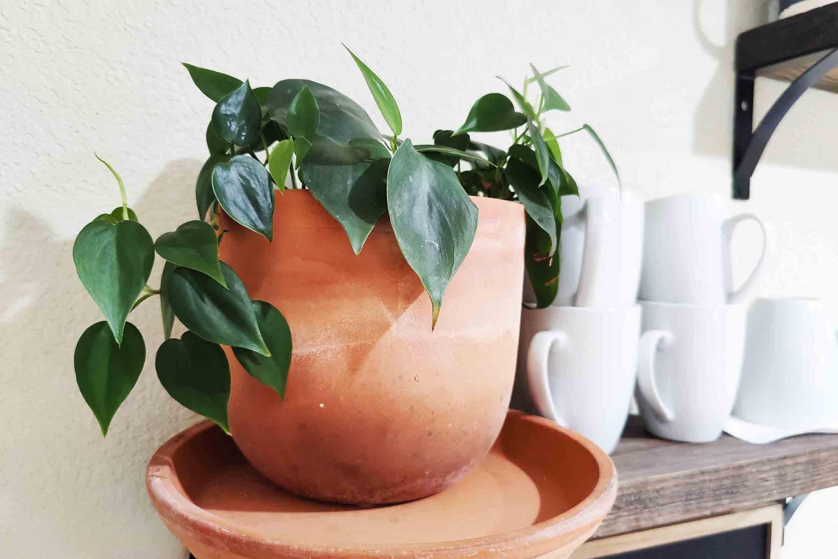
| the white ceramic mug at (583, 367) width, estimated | 8.6 centimeters |
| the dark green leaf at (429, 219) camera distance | 33.4 centimeters |
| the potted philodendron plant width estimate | 24.2 centimeters |
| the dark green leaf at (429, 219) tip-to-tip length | 9.2 centimeters |
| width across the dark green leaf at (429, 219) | 4.2 centimeters |
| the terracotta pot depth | 36.0 centimeters |
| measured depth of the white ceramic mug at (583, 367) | 52.8 centimeters |
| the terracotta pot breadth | 17.9 centimeters |
